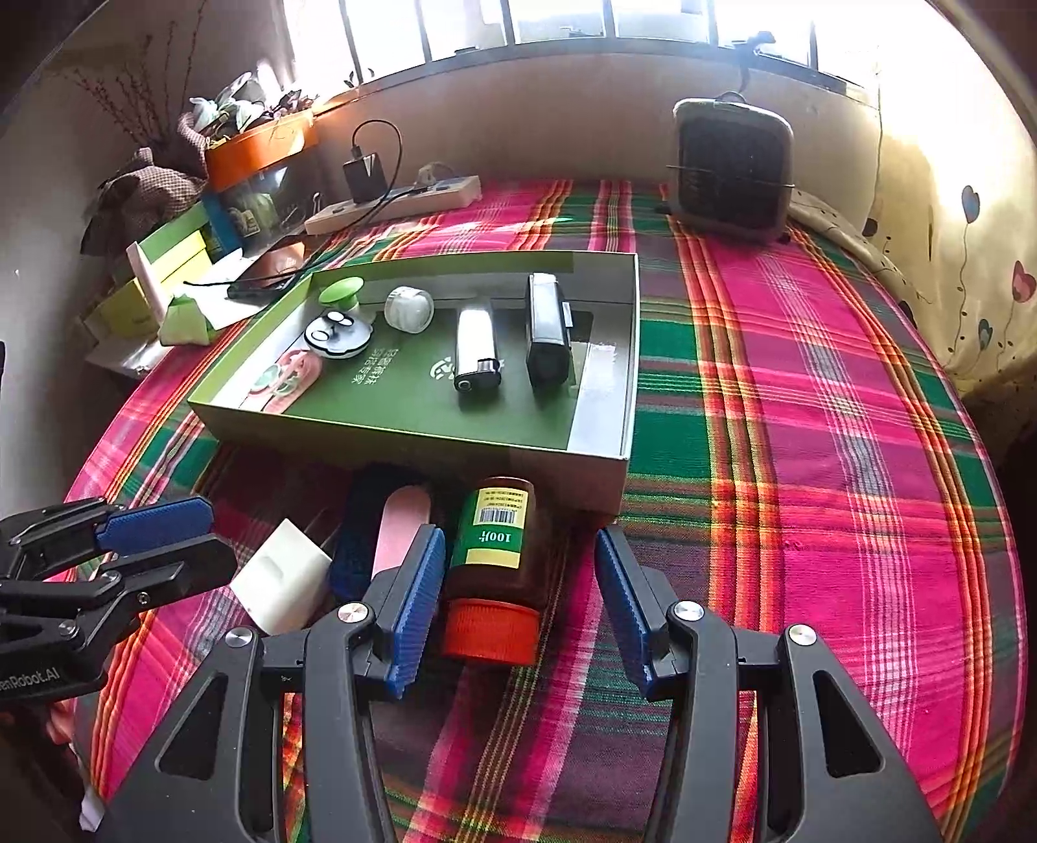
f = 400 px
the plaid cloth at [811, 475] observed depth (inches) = 5.5
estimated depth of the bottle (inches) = 4.2
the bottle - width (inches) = 1.1
